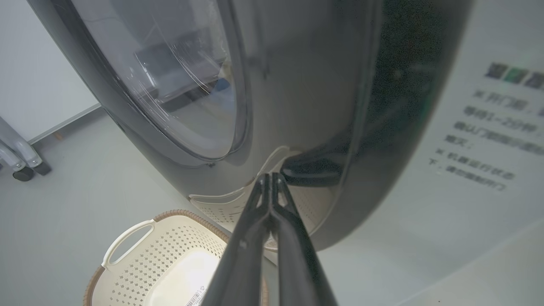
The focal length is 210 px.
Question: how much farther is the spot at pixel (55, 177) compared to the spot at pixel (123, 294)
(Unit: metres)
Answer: 0.249

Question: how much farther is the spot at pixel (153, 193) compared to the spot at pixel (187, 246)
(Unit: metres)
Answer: 0.182

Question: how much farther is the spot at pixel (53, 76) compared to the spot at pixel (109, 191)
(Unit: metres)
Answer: 0.220

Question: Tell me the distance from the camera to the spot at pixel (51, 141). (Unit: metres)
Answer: 0.782

